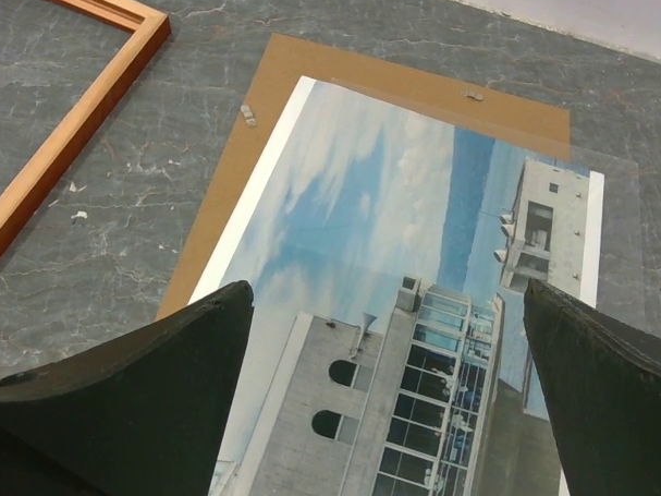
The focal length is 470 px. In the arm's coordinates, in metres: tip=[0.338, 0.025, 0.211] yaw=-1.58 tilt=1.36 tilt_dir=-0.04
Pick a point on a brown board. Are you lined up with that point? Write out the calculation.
Brown board: at (525, 122)
Where the gripper would land if lowered vertically: (340, 391)
Offset right in the picture ≈ 0.166 m
Offset up in the picture ≈ 0.255 m
Picture right, in the arm's axes = (cos(yaw), sin(yaw)) = (cos(-1.58), sin(-1.58)) = (-0.009, -1.000)
Picture up, in the arm's axes = (-sin(yaw), cos(yaw)) = (1.000, -0.009)
Move = offset right × picture right + offset up × picture up = 0.166 × (-0.009, -1.000) + 0.255 × (1.000, -0.009) = (0.254, -0.168) m
Target = tip + move = (0.338, 0.025) + (0.254, -0.168) = (0.592, -0.143) m
Length of the move = √(0.254² + (-0.168)²) = 0.305 m
Lined up (within 0.02 m)? 0.305 ≥ 0.02, so no
